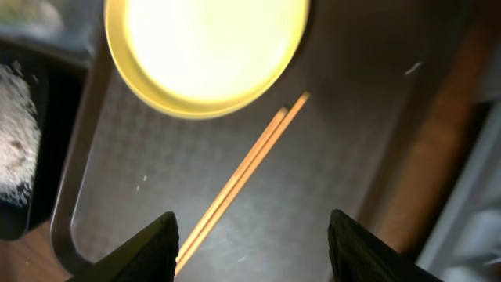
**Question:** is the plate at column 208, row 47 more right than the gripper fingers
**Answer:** no

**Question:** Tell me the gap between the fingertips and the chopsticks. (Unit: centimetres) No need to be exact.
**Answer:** 15 centimetres

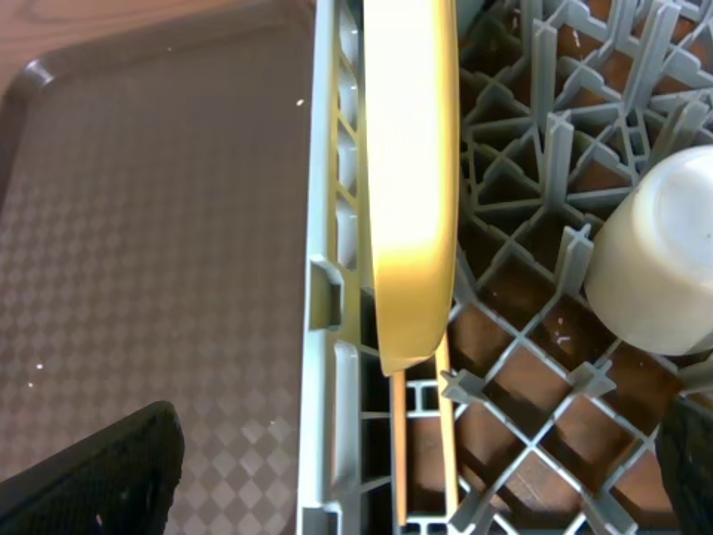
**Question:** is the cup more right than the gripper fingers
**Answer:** yes

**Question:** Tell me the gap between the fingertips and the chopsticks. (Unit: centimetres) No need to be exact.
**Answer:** 17 centimetres

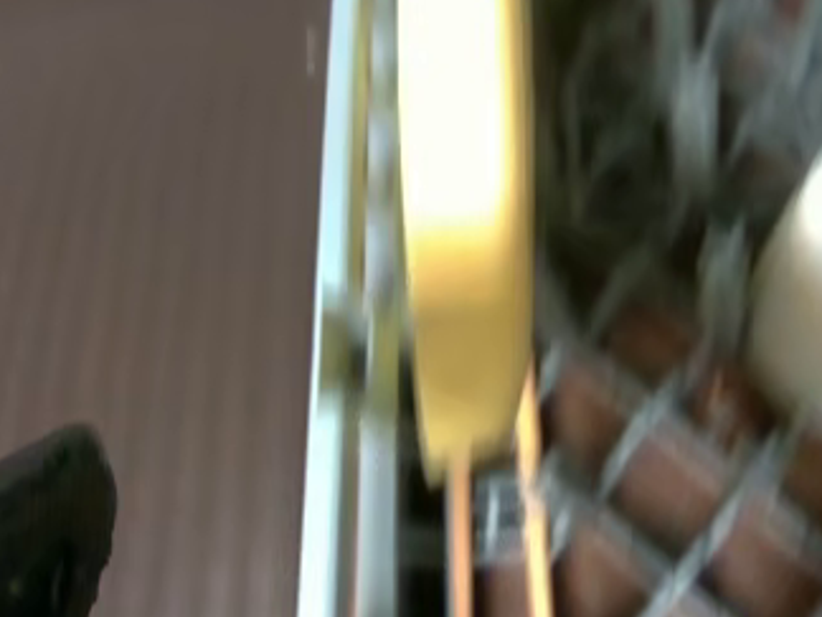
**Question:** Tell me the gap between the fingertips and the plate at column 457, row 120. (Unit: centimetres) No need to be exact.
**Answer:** 7 centimetres

